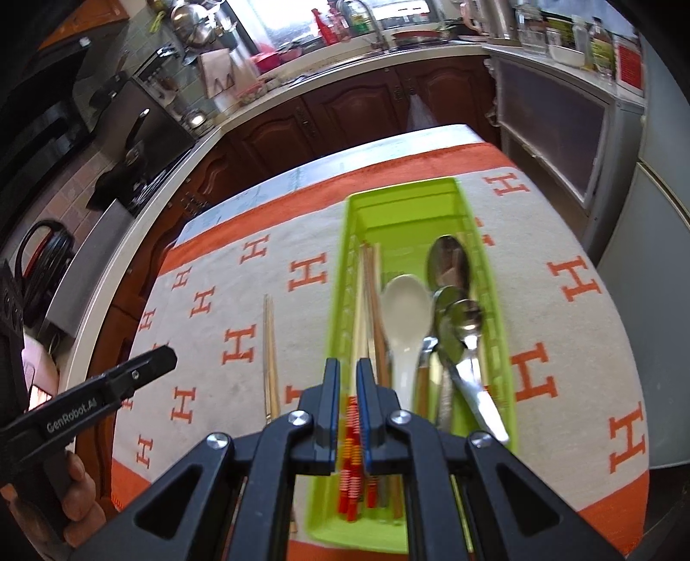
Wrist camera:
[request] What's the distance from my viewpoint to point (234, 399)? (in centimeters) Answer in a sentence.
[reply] Point (234, 399) sits 23.4 centimetres from the camera.
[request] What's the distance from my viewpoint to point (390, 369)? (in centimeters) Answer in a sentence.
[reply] Point (390, 369) sits 18.8 centimetres from the camera.
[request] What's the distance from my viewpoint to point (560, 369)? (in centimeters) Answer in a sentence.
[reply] Point (560, 369) sits 14.5 centimetres from the camera.
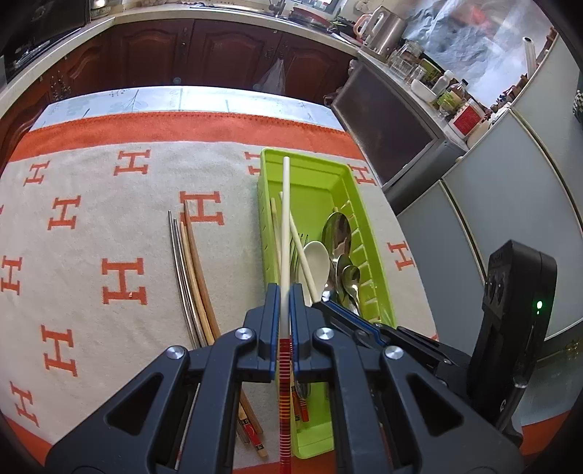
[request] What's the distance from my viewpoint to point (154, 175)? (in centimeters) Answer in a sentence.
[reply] Point (154, 175) sits 22.5 centimetres from the camera.
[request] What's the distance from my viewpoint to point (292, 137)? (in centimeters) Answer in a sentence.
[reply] Point (292, 137) sits 34.4 centimetres from the camera.
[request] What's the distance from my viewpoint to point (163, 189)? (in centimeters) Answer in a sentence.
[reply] Point (163, 189) sits 22.1 centimetres from the camera.
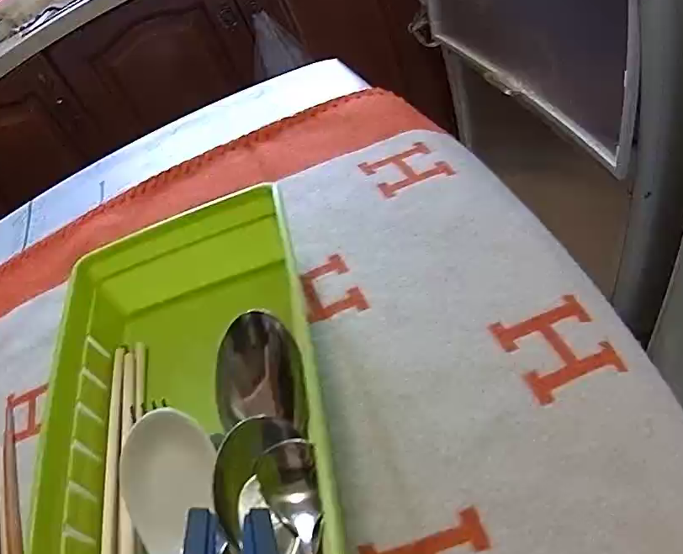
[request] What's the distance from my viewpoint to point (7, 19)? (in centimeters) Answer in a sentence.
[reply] Point (7, 19) sits 108.6 centimetres from the camera.
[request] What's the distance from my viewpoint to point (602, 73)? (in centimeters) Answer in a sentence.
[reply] Point (602, 73) sits 55.6 centimetres from the camera.
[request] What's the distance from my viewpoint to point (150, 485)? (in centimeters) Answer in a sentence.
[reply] Point (150, 485) sits 17.9 centimetres from the camera.
